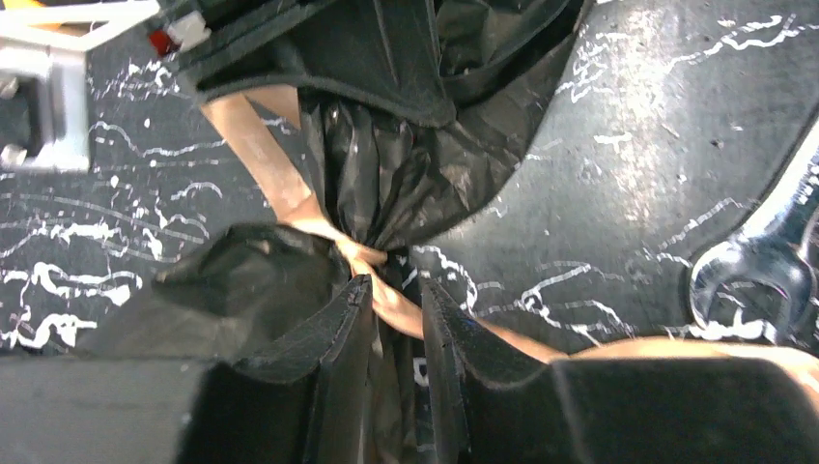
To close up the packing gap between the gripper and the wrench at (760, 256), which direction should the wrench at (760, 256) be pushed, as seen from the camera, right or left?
left
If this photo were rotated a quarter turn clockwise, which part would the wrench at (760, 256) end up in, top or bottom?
bottom
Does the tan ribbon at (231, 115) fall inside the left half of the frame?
yes
